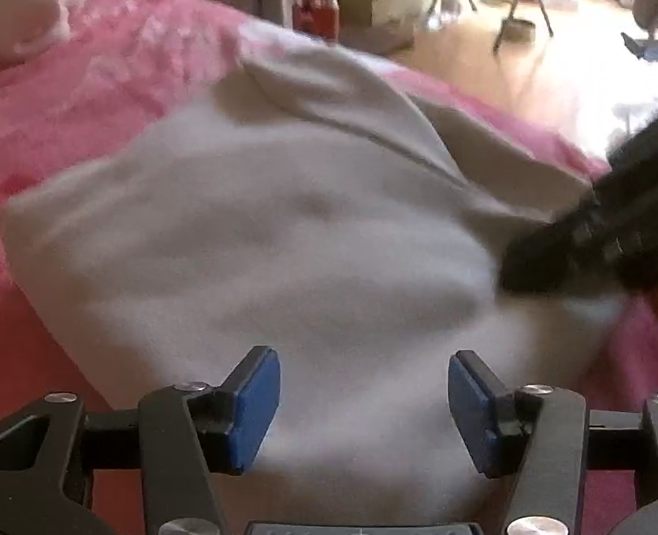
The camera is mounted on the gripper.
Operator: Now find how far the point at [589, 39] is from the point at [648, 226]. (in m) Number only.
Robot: 2.24
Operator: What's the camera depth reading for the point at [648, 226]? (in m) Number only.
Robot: 0.18
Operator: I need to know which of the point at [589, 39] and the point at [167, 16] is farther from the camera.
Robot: point at [589, 39]
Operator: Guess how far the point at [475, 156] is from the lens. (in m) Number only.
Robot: 0.35
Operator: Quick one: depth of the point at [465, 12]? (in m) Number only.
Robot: 2.15
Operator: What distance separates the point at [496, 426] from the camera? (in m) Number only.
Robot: 0.10
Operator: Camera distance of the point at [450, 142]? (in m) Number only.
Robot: 0.36
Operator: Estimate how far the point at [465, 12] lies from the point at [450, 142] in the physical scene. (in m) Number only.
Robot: 2.08
